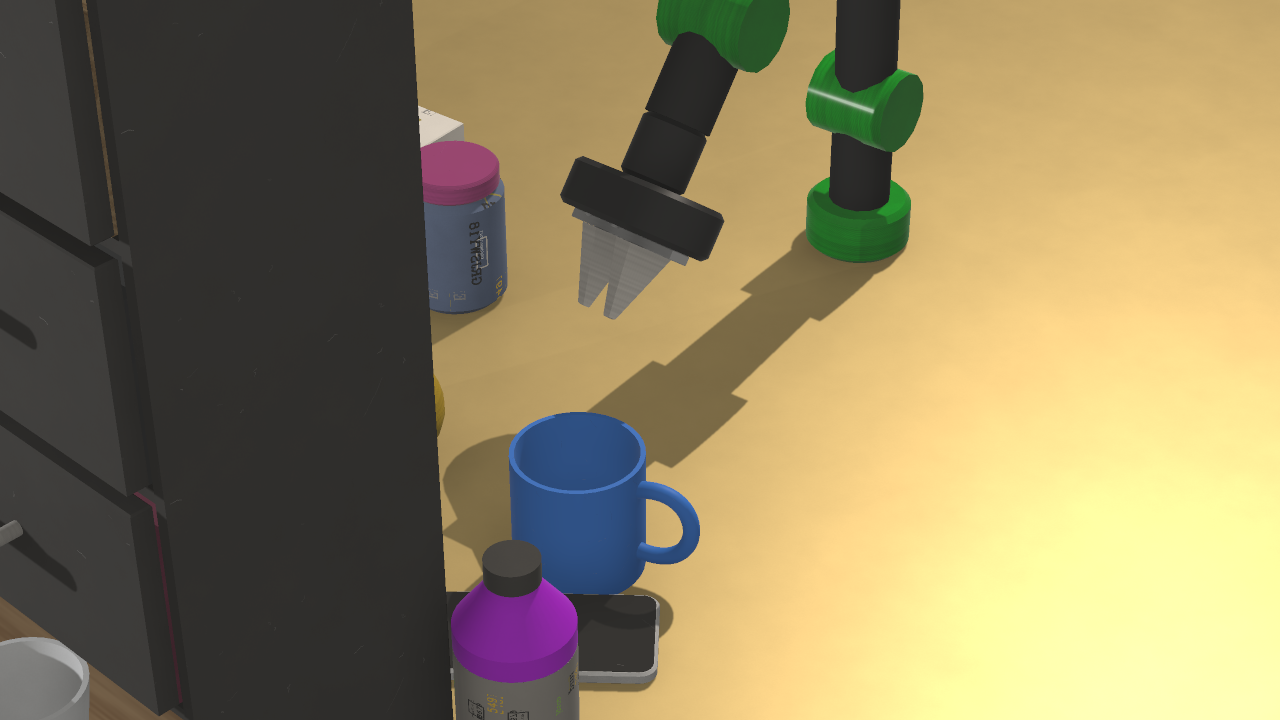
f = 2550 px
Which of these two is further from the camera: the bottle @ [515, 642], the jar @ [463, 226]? Probably the jar.
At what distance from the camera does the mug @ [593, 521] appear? Looks like 1.43 m.
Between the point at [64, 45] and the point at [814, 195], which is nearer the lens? Looks like the point at [64, 45].
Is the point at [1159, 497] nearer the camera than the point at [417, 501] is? no
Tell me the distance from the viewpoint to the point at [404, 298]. It's 1.18 m away.
